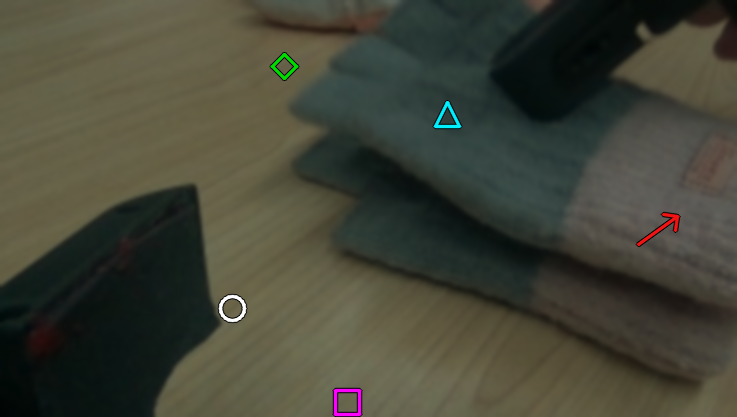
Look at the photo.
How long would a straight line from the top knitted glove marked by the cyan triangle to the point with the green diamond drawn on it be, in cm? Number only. 14.2
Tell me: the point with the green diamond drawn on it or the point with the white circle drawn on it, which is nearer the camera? point with the white circle drawn on it
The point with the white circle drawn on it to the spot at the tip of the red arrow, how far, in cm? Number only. 12.3
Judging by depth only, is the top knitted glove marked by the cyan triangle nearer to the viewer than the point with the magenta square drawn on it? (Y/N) N
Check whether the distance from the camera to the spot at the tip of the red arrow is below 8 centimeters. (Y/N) N
